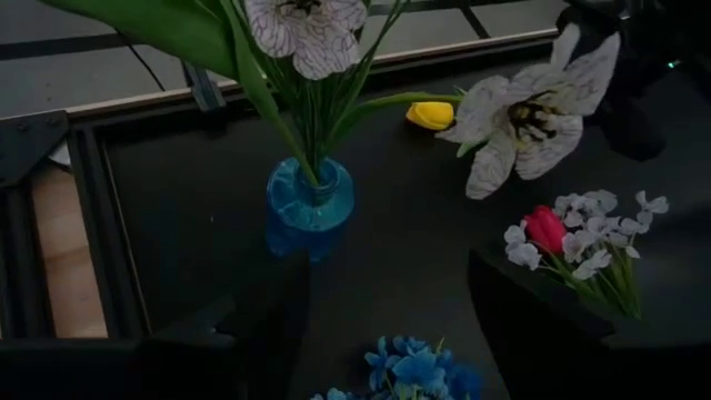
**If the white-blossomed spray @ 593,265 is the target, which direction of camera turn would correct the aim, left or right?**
Right

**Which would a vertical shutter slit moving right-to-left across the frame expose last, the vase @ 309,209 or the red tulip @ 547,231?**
The vase

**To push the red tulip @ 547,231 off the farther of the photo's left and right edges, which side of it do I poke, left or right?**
Right

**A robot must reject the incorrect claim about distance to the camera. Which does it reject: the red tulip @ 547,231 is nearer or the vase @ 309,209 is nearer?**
The red tulip is nearer

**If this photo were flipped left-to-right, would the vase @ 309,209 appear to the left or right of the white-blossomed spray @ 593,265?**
Right

